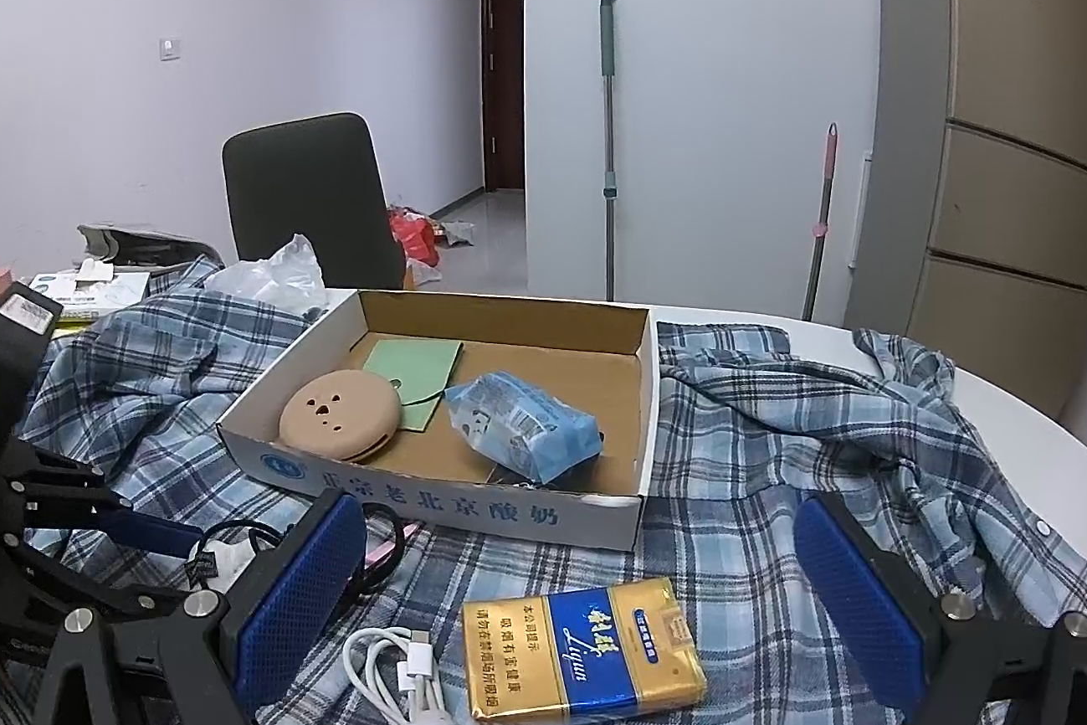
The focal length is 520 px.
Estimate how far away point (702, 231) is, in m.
1.358
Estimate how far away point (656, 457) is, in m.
0.297
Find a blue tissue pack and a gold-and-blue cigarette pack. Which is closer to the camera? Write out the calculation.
Blue tissue pack: at (515, 423), depth ≈ 24.3 cm
Gold-and-blue cigarette pack: at (602, 653), depth ≈ 16.9 cm
Compare the depths: 16.9 < 24.3
Closer: gold-and-blue cigarette pack
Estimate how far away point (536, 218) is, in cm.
145.5
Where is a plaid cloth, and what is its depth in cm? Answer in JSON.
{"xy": [793, 707], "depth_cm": 15.1}
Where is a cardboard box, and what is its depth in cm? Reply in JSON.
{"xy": [593, 355], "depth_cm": 38.4}
